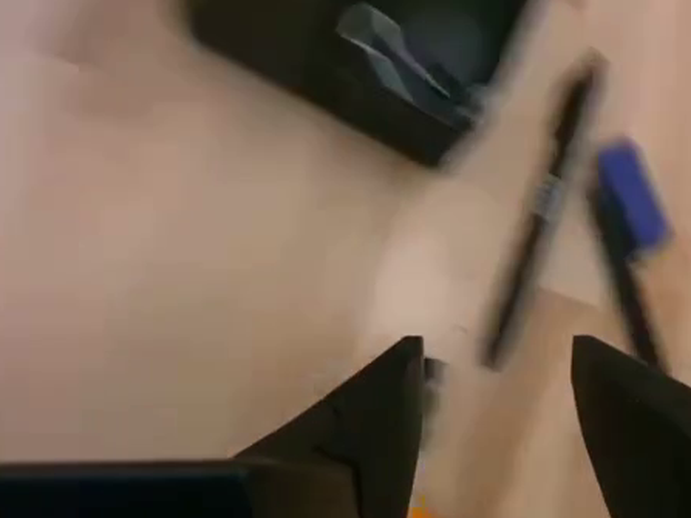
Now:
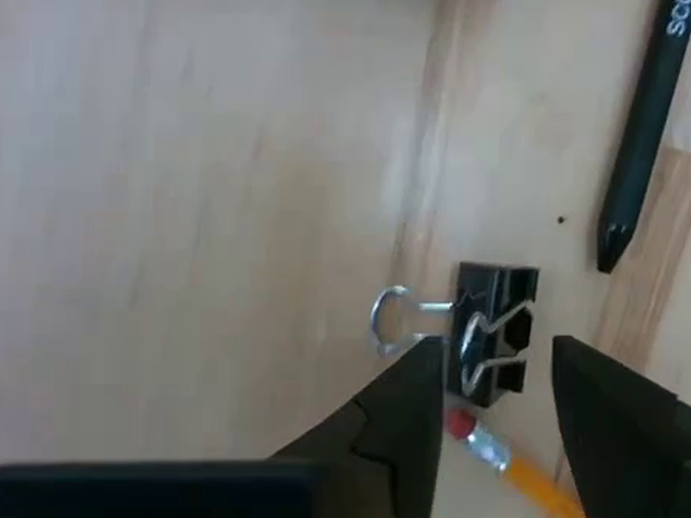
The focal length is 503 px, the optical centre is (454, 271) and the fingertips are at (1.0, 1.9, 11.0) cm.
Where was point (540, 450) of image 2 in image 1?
[435, 509]
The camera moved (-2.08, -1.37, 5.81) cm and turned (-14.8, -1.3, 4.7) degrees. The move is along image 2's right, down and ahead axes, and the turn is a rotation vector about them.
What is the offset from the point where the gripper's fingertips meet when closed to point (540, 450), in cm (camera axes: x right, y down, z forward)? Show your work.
Same point in image 1: (435, 509)
Lens distortion: small
With the camera's turn undone = (435, 509) rotated by (14.8, 1.3, -4.7) degrees = (460, 365)
Shift in y = 365 - 450 = -85 px
Pixels from centre = 365 - 271 = 94 px
Depth = (focal length × move down - pixels from centre × move ahead) / shift = (503 × (-1.37) - 94 × 5.81) / (-85) = (-689.11 - 546.14) / (-85) = -1235.25 / (-85) = 14.5 cm
Right of the camera = (x - centre x) × depth / focal length = (540 - 454) × 14.5 / 503 = 2.5 cm
Down from the camera = (y - centre y) × depth / focal length = (450 - 271) × 14.5 / 503 = 5.2 cm
Offset = (right, down, depth) - fingertips = (2.5, 5.2, 14.5) - (1.0, 1.9, 11.0) = (1.5, 3.3, 3.5) cm
Between the fingers? no
